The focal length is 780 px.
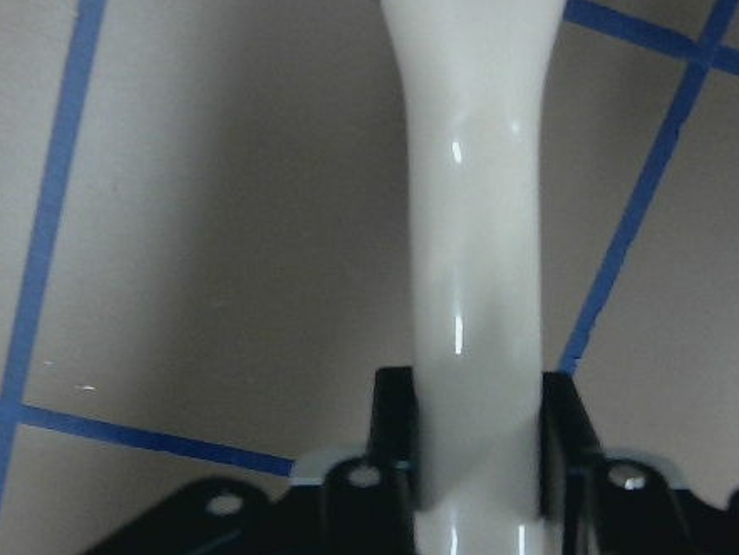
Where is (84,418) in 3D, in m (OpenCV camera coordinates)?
(-0.129, 0.063, 0.368)

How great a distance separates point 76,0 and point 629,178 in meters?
0.236

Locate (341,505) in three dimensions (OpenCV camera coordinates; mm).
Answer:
(-4, 30, 104)

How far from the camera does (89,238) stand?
1.103ft

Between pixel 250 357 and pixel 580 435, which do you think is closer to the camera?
pixel 580 435

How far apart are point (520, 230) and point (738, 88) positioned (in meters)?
0.236

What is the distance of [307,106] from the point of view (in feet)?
1.044

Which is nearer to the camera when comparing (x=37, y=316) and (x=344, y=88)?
(x=344, y=88)

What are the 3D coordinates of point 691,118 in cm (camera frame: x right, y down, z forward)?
(13.7, -6.8, 32.4)

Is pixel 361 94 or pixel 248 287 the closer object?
pixel 361 94

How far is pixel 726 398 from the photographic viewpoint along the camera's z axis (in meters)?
0.376

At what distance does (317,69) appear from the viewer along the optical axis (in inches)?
12.31

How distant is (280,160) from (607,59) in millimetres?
142

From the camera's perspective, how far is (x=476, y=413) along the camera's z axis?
140 millimetres

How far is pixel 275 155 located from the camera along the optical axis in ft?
1.067

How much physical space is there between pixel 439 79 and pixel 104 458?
0.300 meters

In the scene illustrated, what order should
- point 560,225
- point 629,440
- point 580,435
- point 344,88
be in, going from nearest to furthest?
1. point 580,435
2. point 344,88
3. point 560,225
4. point 629,440

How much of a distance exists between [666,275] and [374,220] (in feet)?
0.445

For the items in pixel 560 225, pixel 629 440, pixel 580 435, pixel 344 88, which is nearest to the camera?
pixel 580 435

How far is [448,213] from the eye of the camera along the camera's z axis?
137mm

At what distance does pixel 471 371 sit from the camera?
0.455 ft

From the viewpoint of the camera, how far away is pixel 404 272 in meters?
0.347

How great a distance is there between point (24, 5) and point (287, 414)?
0.668ft
